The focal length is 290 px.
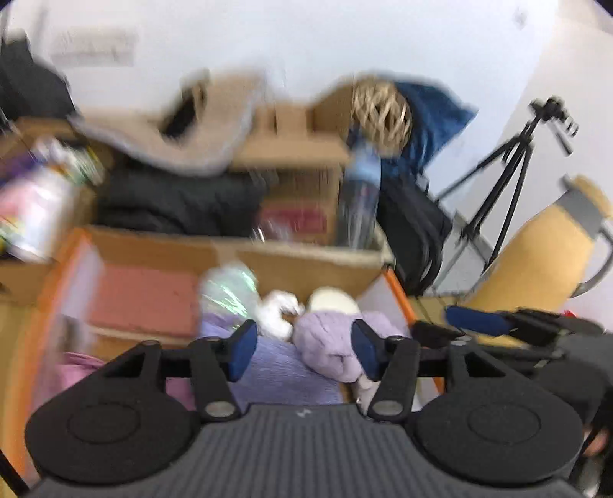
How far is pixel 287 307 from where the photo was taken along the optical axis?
0.293 m

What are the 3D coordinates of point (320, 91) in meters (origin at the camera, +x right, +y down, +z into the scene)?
(0.040, -0.453, 0.696)

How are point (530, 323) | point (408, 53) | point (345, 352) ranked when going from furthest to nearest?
1. point (408, 53)
2. point (345, 352)
3. point (530, 323)

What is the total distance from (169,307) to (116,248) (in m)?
0.078

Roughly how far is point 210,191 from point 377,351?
10.00 inches

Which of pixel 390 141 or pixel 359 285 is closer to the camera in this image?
pixel 359 285

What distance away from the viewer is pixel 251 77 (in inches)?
18.28

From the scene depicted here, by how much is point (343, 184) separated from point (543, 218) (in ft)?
1.110

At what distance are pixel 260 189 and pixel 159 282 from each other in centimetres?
14.7

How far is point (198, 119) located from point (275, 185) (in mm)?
167

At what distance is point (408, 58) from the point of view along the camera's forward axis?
671 mm

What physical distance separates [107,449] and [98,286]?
0.229 metres

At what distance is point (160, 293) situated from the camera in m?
0.234

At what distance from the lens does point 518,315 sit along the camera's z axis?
0.176 m

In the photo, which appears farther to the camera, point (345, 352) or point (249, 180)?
point (249, 180)

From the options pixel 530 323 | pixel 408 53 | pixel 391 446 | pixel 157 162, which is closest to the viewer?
pixel 391 446

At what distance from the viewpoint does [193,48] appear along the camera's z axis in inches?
20.53

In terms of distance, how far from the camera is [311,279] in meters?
0.314

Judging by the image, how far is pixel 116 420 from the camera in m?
0.046

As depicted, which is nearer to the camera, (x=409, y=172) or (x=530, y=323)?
(x=530, y=323)

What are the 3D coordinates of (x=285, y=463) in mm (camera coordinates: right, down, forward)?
(-4, 39, 43)

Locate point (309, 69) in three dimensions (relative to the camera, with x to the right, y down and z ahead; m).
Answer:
(0.010, -0.495, 0.642)

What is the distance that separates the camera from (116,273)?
228 millimetres
